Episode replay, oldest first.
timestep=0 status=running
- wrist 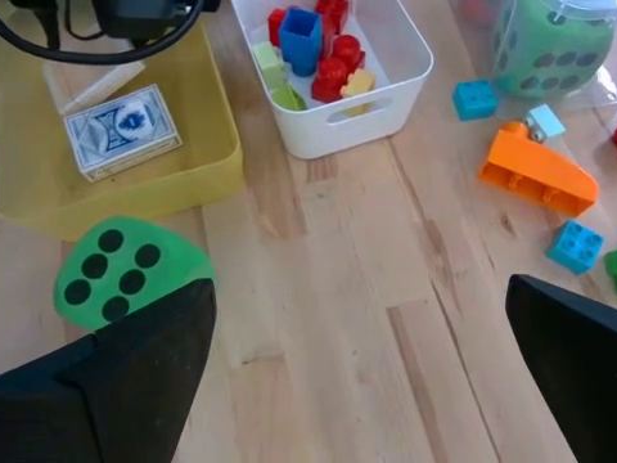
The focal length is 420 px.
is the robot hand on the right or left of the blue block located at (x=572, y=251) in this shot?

left

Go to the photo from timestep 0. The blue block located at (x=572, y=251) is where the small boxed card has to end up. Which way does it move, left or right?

right

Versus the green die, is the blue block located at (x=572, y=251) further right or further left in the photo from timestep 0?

right

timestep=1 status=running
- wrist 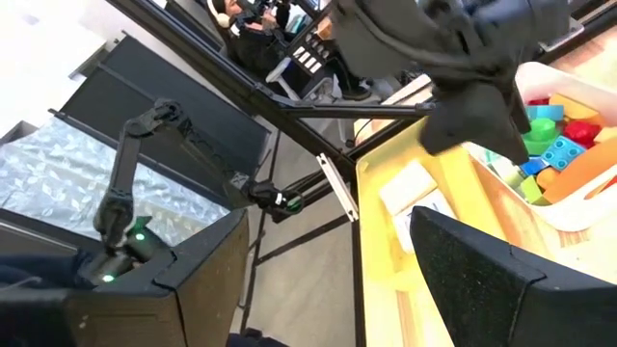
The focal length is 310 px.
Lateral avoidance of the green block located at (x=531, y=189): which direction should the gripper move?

left

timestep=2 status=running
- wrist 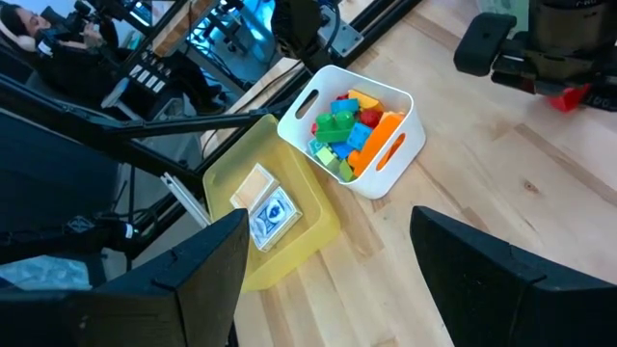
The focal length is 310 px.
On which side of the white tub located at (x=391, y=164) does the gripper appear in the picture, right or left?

left

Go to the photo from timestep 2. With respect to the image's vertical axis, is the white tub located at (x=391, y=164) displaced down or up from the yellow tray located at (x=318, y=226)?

up

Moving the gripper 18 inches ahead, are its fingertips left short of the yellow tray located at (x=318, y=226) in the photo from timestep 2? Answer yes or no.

no

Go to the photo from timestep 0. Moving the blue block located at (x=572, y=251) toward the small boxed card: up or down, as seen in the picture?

up

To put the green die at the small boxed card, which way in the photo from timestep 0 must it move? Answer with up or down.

up

